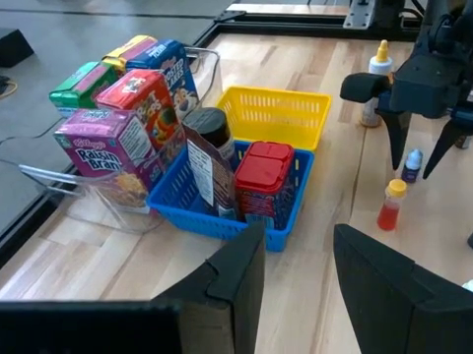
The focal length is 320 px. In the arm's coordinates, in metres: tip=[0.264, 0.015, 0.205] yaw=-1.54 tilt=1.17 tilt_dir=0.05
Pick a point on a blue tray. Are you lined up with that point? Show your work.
Blue tray: at (185, 218)
Going straight down, the gripper lands: below the image
Gap right in the image: about -0.106 m
Gap up in the image: about 0.146 m
Image right, in the arm's axes = (cos(yaw), sin(yaw)) = (cos(-1.54), sin(-1.54)) = (0.031, -1.000)
Image up, in the arm's axes = (-sin(yaw), cos(yaw)) = (1.000, 0.031)
Move = gap right * image right + gap up * image up = -0.106 * (0.031, -1.000) + 0.146 * (1.000, 0.031) = (0.143, 0.111) m
New position = tip + move = (0.264, 0.015) + (0.143, 0.111) = (0.407, 0.126) m
Length of the move = sqrt(0.143^2 + 0.111^2) = 0.181 m
Lined up (within 0.02 m)? 0.181 >= 0.02, so no
